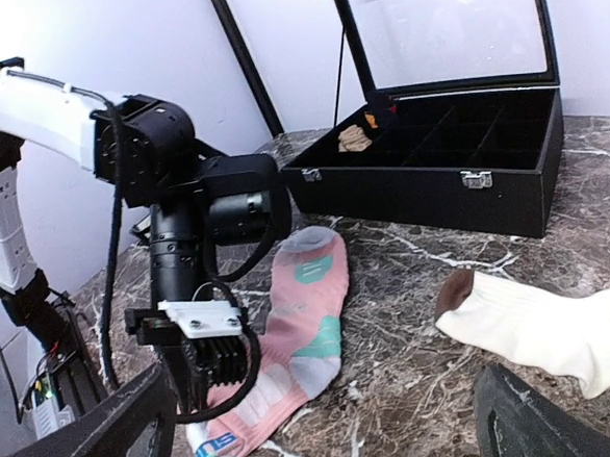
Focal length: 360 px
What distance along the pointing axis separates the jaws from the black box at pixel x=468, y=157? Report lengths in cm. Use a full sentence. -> In the pointing direction, the distance still to close between the jaws and the black box is 34.4 cm.
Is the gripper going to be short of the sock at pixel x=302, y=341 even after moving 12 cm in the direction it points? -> yes
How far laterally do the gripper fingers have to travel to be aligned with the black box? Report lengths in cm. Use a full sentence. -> Laterally, the black box lies away from the gripper tips by 18.1 cm right.
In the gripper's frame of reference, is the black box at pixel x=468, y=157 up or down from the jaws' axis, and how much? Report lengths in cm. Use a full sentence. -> In gripper coordinates, the vertical correction needed to align with the black box at pixel x=468, y=157 is 3.7 cm down.
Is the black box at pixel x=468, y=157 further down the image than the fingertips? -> No.
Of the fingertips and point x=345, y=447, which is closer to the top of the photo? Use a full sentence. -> The fingertips are nearer the top of the photo than point x=345, y=447.
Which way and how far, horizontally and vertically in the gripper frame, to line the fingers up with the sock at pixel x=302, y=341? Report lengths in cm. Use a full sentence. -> To line the gripper up with the sock at pixel x=302, y=341 in its own frame, it should move 2.0 cm left and 15.8 cm down.
